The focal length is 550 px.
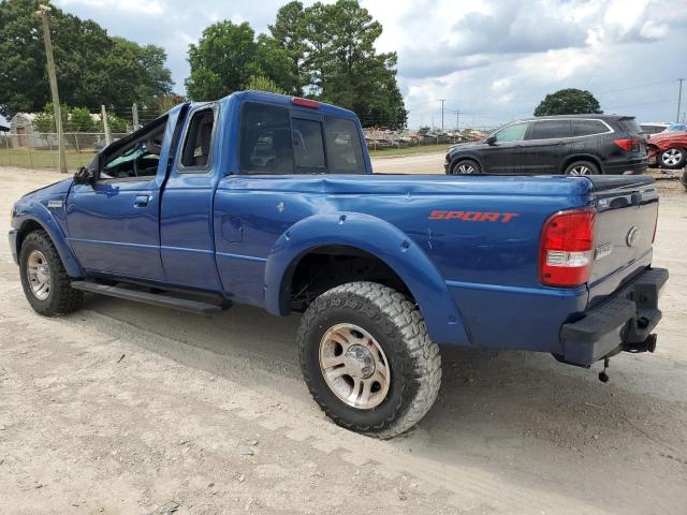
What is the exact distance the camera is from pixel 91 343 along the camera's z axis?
449 cm

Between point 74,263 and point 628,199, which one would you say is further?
point 74,263

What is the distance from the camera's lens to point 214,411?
3348mm

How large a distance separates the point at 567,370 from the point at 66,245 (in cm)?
419

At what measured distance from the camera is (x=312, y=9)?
68.2m

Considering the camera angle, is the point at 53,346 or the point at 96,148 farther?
the point at 96,148

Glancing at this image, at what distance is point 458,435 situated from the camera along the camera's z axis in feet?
10.2

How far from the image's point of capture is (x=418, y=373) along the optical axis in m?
2.78

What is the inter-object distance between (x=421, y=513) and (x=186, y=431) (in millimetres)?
1411

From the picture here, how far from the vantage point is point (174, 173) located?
155 inches

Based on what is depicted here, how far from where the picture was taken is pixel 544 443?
298cm

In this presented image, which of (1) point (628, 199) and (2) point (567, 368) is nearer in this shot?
(1) point (628, 199)

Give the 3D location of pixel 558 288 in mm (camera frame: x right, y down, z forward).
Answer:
(946, 134, 2432)

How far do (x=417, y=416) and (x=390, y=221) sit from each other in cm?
102

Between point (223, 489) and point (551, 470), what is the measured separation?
62.9 inches

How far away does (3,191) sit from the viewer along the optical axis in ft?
58.0

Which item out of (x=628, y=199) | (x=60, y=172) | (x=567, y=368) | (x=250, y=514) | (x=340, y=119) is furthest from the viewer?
(x=60, y=172)

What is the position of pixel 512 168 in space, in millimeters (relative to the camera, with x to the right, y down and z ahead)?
(3864, -2024, 12648)

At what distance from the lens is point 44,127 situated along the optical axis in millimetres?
41312

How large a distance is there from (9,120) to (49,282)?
69.3m

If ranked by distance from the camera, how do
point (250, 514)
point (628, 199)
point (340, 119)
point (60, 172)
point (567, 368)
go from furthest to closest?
point (60, 172) → point (340, 119) → point (567, 368) → point (628, 199) → point (250, 514)

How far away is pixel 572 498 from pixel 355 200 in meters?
1.77

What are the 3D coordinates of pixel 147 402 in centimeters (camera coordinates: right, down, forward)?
(-123, 91, 346)
